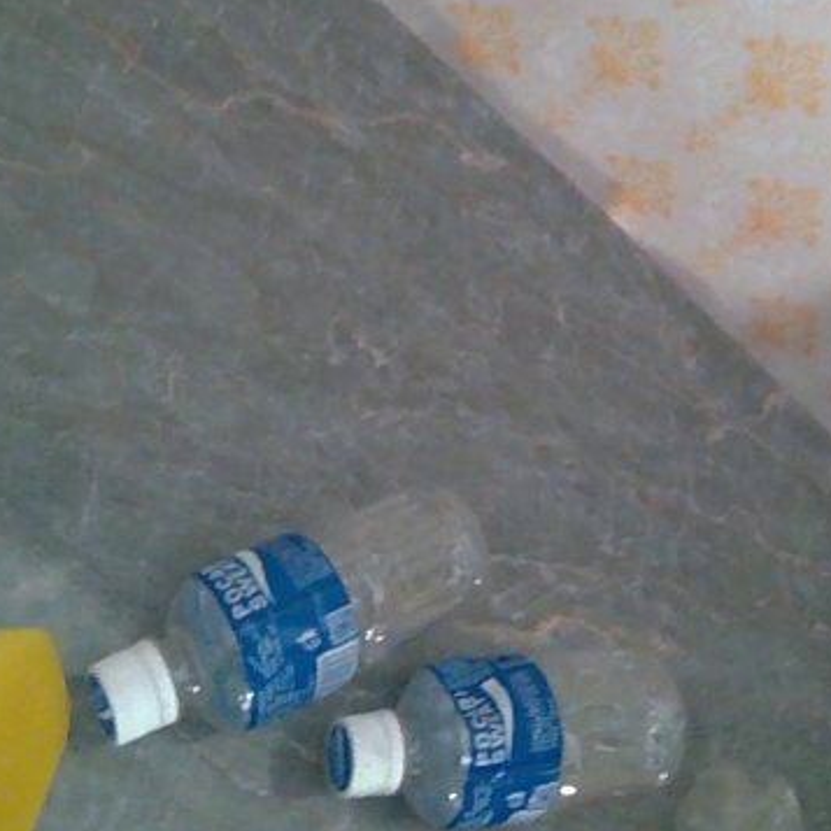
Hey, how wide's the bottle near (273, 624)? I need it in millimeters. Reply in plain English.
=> In reality, the bottle near (273, 624) is 62 mm wide.
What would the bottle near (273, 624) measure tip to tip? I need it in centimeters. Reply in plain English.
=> Along its longest axis, the bottle near (273, 624) measures 16.1 cm.
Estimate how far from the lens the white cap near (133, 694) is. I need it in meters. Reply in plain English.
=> Seen from the camera, the white cap near (133, 694) lies at a depth of 0.313 m.
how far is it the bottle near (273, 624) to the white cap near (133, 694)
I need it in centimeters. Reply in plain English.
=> The 3D distance between the bottle near (273, 624) and the white cap near (133, 694) comes to 5.1 cm.
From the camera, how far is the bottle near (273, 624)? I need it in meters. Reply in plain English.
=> From the lens, the bottle near (273, 624) is about 0.331 m away.
